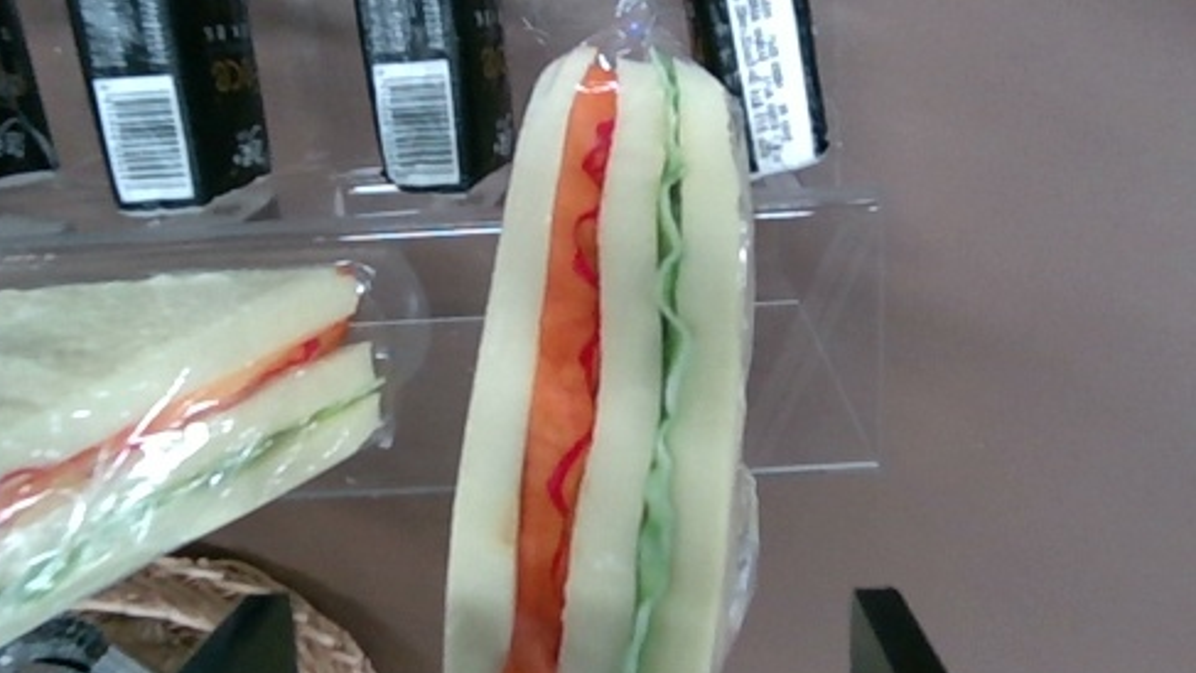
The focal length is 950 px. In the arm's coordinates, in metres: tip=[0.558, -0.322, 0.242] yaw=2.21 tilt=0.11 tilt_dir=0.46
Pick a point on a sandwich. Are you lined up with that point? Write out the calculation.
Sandwich: at (602, 421)
Spot straight below the gripper: (589, 551)
Error right in the image ≈ 0.002 m
Error up in the image ≈ 0.017 m
Image right, in the arm's axes = (cos(yaw), sin(yaw)) = (cos(2.21), sin(2.21)) = (-0.597, 0.803)
Image up, in the arm's axes = (-sin(yaw), cos(yaw)) = (-0.803, -0.597)
Move = error right × image right + error up × image up = 0.002 × (-0.597, 0.803) + 0.017 × (-0.803, -0.597) = (-0.015, -0.009) m
Target = tip + move = (0.558, -0.322) + (-0.015, -0.009) = (0.543, -0.331) m
Length of the move = √((-0.015)² + (-0.009)²) = 0.017 m
Lined up (within 0.02 m)? 0.017 < 0.02, so yes
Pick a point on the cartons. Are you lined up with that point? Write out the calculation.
Cartons: at (423, 40)
Spot straight below the gripper: (589, 551)
Error right in the image ≈ -0.045 m
Error up in the image ≈ 0.090 m
Image right, in the arm's axes = (cos(yaw), sin(yaw)) = (cos(2.21), sin(2.21)) = (-0.597, 0.803)
Image up, in the arm's axes = (-sin(yaw), cos(yaw)) = (-0.803, -0.597)
Move = error right × image right + error up × image up = -0.045 × (-0.597, 0.803) + 0.090 × (-0.803, -0.597) = (-0.045, -0.090) m
Target = tip + move = (0.558, -0.322) + (-0.045, -0.090) = (0.513, -0.412) m
Length of the move = √((-0.045)² + (-0.090)²) = 0.101 m
Lined up (within 0.02 m)? 0.101 ≥ 0.02, so no
